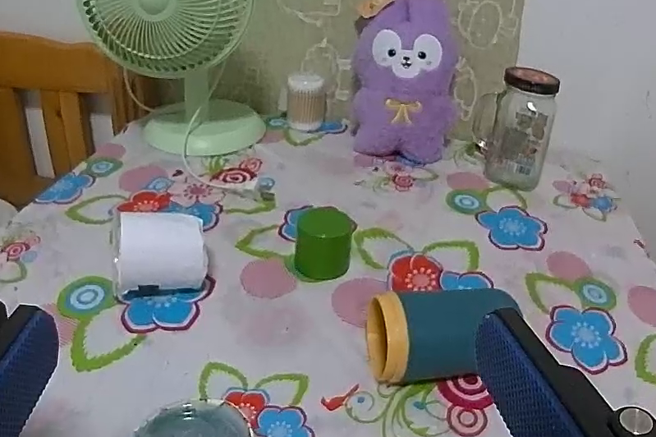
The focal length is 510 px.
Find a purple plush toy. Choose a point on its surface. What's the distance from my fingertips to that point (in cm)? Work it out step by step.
Where the fingertips would meet: at (269, 307), depth ≈ 12.9 cm
Purple plush toy: at (403, 62), depth ≈ 61.6 cm
Ahead = object depth − fingertip depth = 61.6 − 12.9 = 48.7 cm
Right of the fingertips ≈ 17.4 cm
Down from the fingertips ≈ -17.0 cm
Distance = √(ahead² + right² + down²) = √(48.7² + 17.4² + (-17.0)²) = 54.4 cm
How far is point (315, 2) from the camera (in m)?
0.699
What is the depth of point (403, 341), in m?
0.304
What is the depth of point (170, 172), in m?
0.620
